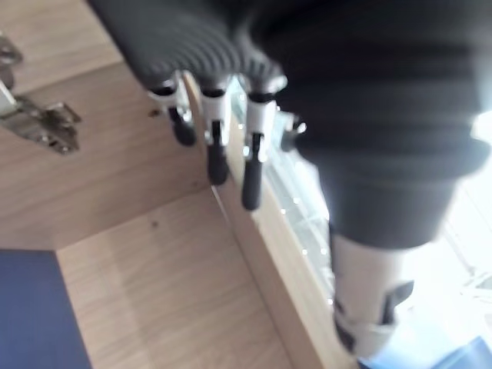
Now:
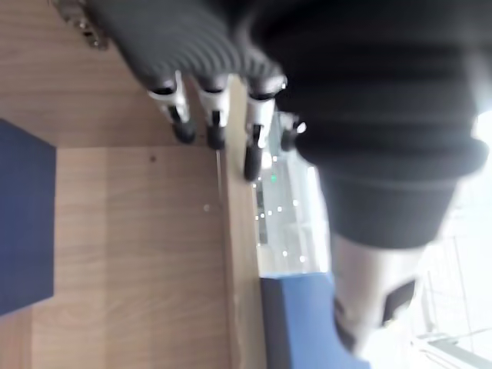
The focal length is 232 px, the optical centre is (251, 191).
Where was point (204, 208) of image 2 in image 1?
[224, 252]
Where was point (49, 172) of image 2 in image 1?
[55, 278]
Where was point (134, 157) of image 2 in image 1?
[135, 229]
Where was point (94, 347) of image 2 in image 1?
out of view
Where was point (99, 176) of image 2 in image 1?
[107, 262]
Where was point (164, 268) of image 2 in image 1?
[207, 331]
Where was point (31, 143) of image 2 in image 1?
[27, 258]
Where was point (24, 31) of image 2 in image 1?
out of view
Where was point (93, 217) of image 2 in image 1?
[116, 306]
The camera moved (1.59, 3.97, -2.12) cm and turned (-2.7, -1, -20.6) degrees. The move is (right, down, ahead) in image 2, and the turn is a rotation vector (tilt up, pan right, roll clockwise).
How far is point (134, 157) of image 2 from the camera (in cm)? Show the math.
In image 1: (135, 229)
Lens distortion: small
Corrected for the turn = (135, 229) rotated by (2.7, 1, 20.6) degrees = (136, 176)
Parallax in y = 176 - 157 = 19 px
Pixels from centre = 176 - 191 = -15 px
Depth = (focal length · move down - pixels from centre · move ahead) / parallax = (232 · 3.97 - (-15) · (-2.12)) / 19 = (921.04 - 31.8) / 19 = 889.24 / 19 = 46.8 cm
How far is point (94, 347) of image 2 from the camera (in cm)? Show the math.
In image 1: out of view, so can't triangulate
Depth ≈ 41.7 cm
